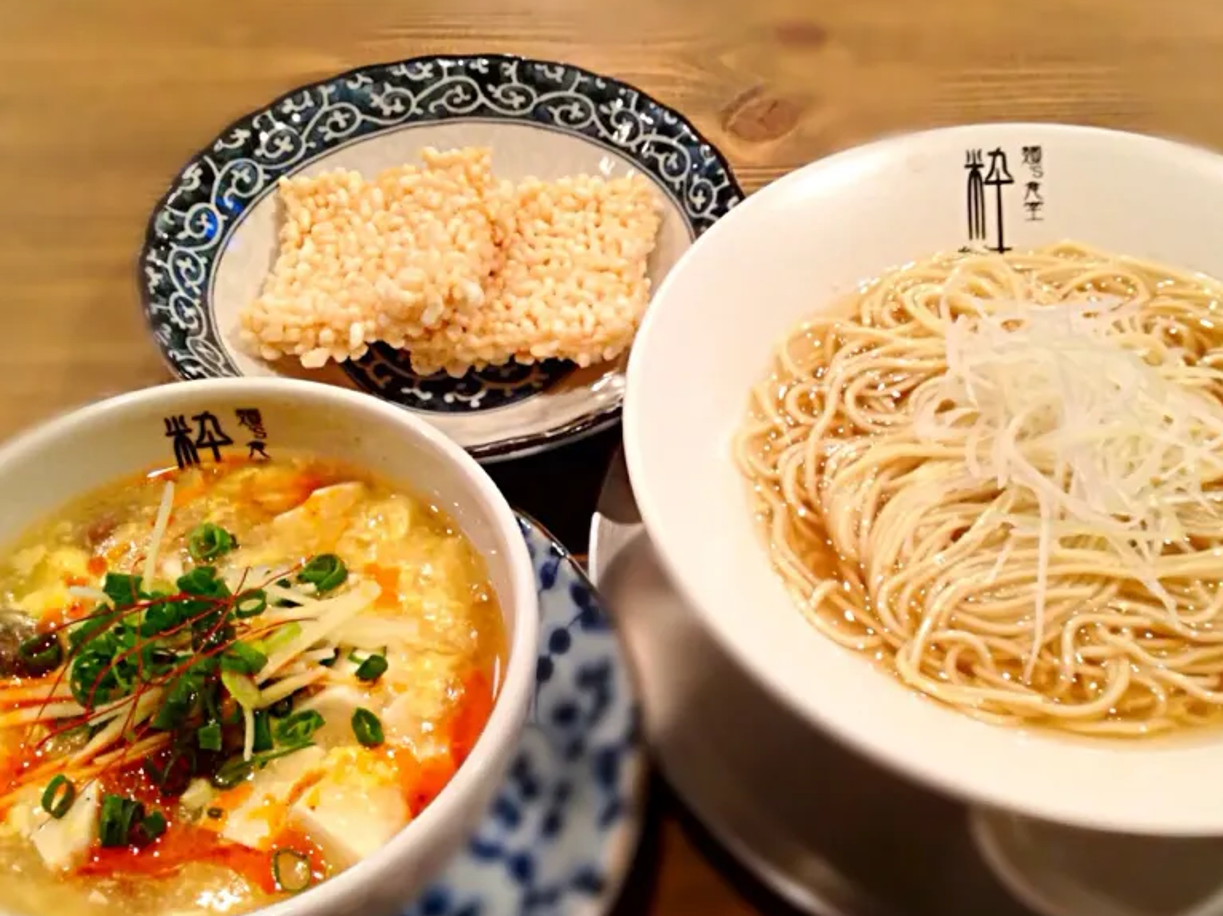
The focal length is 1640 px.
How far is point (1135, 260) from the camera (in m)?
0.395
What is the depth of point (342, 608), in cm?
29.9
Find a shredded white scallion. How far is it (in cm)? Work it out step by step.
Pixel: (1083, 426)
Endpoints: (945, 331), (1201, 503)
Size in the image = √((1201 - 945)² + (503 - 331)²) = 308 px
Actual size ≈ 6.7 cm
Distance = focal length × actual size / size in the image = 1640 × 6.7 / 308 = 35.7 cm
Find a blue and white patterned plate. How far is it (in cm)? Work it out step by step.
Pixel: (393, 131)
Endpoints: (144, 260), (733, 179)
Size in the image = √((733 - 144)² + (260 - 179)²) = 595 px
Actual size ≈ 15.6 cm
Distance = focal length × actual size / size in the image = 1640 × 15.6 / 595 = 43.0 cm
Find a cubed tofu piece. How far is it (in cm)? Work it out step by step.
Pixel: (352, 806)
Endpoints: (324, 856), (383, 755)
Size in the image = √((383 - 324)² + (856 - 755)²) = 117 px
Actual size ≈ 2.0 cm
Distance = focal length × actual size / size in the image = 1640 × 2.0 / 117 = 28.0 cm
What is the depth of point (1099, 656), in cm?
34.1
